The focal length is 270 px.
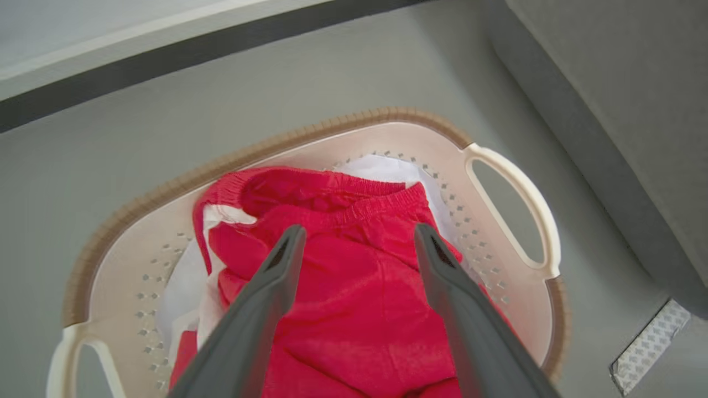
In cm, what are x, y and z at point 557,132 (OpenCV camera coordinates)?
(27.3, -10.5, 35.6)

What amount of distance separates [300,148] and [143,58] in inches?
11.37

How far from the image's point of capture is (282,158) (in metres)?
0.208

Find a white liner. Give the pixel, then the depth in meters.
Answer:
(381, 166), 0.267 meters

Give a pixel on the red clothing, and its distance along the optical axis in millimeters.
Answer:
[354, 309], 186 millimeters

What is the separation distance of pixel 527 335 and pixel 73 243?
45.6 centimetres

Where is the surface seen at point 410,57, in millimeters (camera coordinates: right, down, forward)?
(91, -250, 438)

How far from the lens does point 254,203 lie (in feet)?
0.680

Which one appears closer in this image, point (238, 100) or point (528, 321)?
point (528, 321)

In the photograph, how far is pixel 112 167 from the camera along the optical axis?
320mm

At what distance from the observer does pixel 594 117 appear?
298 millimetres

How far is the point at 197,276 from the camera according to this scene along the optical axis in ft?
0.758

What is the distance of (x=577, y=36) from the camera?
27.7 cm

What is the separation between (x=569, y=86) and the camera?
1.006 ft

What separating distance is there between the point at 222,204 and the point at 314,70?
302 mm

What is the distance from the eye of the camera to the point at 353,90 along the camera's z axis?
1.325ft

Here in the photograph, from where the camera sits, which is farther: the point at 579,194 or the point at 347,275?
the point at 579,194

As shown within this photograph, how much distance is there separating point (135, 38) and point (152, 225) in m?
0.261

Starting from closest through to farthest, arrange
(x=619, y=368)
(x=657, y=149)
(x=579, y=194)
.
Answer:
1. (x=657, y=149)
2. (x=619, y=368)
3. (x=579, y=194)
